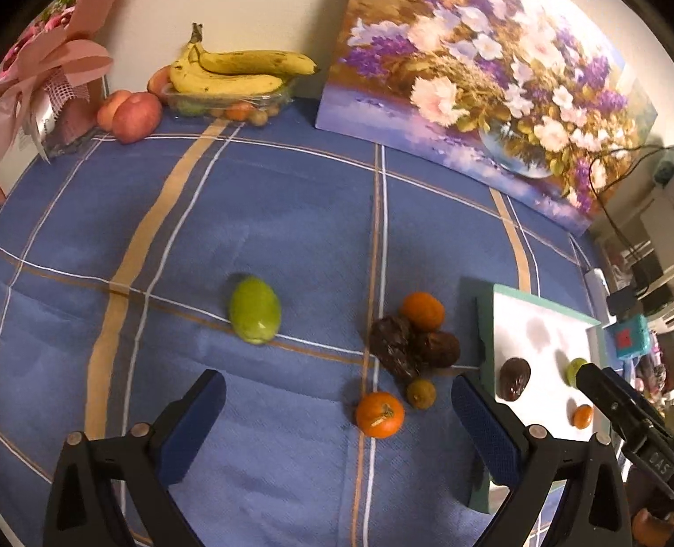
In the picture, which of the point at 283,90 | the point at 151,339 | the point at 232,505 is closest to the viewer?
the point at 232,505

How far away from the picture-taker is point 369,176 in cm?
30.3

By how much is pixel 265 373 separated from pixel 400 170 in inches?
11.15

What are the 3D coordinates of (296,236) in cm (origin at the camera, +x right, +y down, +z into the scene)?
(-3.7, -3.3, 24.3)

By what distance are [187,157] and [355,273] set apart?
0.236 metres

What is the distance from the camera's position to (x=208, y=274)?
0.679ft

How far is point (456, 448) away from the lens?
0.184 meters

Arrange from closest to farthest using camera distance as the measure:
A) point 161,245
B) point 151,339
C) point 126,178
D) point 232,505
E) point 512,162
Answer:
point 232,505
point 151,339
point 161,245
point 126,178
point 512,162

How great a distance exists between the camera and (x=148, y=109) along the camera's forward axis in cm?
24.3

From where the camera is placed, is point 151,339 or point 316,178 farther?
point 316,178

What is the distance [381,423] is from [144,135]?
0.422m

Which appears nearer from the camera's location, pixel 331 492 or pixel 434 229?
pixel 331 492

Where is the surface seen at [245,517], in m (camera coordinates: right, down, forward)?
(-0.066, 0.172, 0.126)

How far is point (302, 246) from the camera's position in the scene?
0.240 metres

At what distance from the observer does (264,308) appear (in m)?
0.180

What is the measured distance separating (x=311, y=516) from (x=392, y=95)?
0.445 metres

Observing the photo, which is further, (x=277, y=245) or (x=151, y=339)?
(x=277, y=245)

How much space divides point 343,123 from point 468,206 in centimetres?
20.1

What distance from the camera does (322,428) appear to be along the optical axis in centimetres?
17.4

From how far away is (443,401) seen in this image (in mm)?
203

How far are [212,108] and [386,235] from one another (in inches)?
11.32

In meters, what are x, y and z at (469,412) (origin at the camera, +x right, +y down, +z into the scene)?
(0.050, 0.051, 0.084)

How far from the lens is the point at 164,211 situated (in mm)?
224
